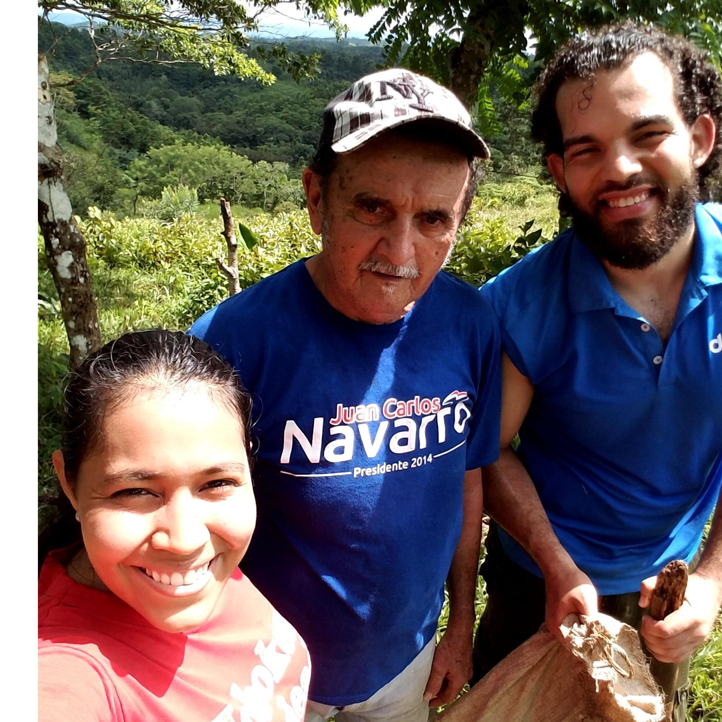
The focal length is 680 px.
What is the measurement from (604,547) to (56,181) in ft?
10.1

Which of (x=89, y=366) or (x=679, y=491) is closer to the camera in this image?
(x=89, y=366)

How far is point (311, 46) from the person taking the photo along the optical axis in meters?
9.17

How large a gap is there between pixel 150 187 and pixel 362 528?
65.1 ft

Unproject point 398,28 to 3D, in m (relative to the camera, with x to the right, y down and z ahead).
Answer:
(0.17, -1.44, 3.01)

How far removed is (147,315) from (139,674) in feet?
21.9

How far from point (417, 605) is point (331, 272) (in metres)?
0.81

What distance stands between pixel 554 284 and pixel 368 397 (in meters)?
0.63

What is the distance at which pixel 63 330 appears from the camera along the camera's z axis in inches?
259

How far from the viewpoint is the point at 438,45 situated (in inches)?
122

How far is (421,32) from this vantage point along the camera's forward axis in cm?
300

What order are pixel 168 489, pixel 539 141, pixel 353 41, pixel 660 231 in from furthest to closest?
1. pixel 353 41
2. pixel 539 141
3. pixel 660 231
4. pixel 168 489

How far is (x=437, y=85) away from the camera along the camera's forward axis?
1.46 meters

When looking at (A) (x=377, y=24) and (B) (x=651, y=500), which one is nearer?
(B) (x=651, y=500)

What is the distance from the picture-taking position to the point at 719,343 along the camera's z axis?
1.63m

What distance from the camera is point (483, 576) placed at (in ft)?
7.67

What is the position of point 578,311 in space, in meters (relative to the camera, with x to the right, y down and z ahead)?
(0.54, -0.12, 1.67)

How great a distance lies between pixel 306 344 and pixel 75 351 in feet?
9.99

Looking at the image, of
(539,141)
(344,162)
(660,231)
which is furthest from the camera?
(539,141)

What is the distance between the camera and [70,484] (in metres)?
1.11

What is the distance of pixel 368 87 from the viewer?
142 centimetres

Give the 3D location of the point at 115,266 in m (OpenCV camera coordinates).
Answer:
(-3.61, -1.38, 10.22)

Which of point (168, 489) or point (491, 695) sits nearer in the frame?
point (168, 489)
